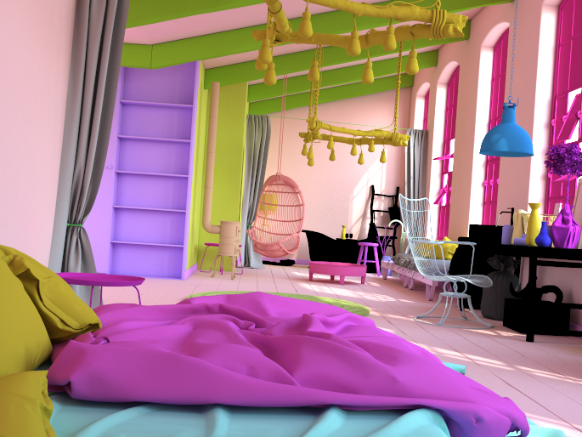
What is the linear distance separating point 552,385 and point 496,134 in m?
3.31

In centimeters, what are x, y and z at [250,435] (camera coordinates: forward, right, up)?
(235, -13, -68)

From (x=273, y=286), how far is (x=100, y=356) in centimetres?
765

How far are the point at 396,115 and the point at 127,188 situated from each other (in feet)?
13.2

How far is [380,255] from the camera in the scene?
47.4 ft

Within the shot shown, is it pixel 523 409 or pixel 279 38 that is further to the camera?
pixel 279 38

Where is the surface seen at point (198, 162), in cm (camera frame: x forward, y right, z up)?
(1124, -138, 83)

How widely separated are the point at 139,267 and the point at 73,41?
5154 mm

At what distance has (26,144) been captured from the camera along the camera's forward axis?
4601 mm

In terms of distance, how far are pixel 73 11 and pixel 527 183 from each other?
541 centimetres

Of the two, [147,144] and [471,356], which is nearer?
[471,356]

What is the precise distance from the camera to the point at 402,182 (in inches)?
619

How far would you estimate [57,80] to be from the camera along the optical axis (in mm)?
5189

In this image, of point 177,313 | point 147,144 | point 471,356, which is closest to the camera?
point 177,313

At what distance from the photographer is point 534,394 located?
14.0 feet

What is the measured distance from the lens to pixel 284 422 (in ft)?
8.20

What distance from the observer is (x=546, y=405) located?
4015 millimetres

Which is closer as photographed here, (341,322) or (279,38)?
(341,322)

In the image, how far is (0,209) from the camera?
13.8 feet

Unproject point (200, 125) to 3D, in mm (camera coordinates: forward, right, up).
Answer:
(11102, -1340, 1371)

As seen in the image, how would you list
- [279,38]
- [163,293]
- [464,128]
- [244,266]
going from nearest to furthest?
[279,38] < [163,293] < [464,128] < [244,266]

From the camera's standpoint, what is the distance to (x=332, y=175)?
1564 cm

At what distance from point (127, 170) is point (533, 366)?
21.6 feet
